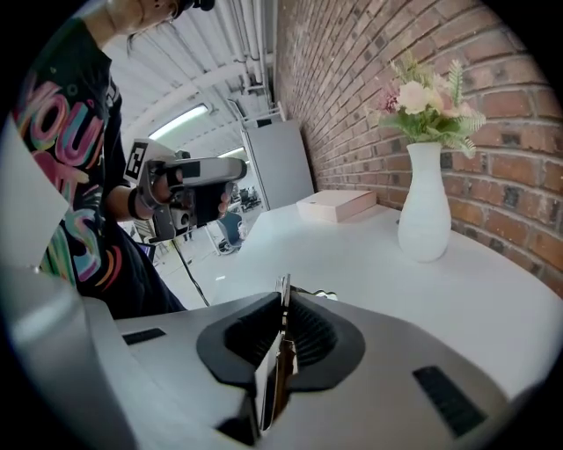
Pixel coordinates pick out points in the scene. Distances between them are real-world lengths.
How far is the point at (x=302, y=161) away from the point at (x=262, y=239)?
105.3 cm.
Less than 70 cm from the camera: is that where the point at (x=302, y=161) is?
No.
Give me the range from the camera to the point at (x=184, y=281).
178.8 cm.
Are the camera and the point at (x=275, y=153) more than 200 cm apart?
No.
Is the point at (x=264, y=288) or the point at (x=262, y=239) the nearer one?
The point at (x=264, y=288).
